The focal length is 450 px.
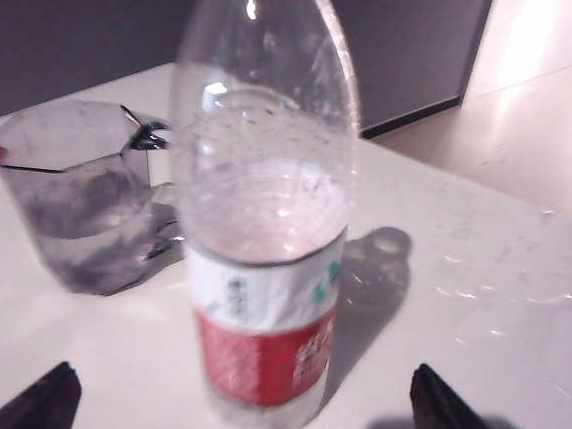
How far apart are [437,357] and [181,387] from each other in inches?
5.85

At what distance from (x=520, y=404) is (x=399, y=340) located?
71 millimetres

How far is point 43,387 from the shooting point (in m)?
0.090

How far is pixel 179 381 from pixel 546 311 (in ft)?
0.780

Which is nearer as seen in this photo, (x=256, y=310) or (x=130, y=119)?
(x=256, y=310)

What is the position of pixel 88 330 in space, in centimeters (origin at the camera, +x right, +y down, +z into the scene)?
(-12.0, 7.0, 27.7)

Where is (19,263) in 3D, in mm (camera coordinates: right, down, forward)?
(-185, 34, 318)

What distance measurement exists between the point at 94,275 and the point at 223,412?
4.71 inches

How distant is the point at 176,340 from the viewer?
0.275 m

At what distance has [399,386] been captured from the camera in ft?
0.840

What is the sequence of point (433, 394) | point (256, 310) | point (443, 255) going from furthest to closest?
point (443, 255)
point (256, 310)
point (433, 394)

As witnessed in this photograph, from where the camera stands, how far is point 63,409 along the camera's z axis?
0.311ft

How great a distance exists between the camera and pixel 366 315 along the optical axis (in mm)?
293

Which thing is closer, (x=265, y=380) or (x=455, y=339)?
(x=265, y=380)

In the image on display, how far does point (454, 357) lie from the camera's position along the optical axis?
0.272 m

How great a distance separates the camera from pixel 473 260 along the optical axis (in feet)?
1.103

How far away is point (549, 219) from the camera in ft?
1.234

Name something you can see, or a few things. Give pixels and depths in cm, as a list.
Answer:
- bottle (262,264): 14.4 cm
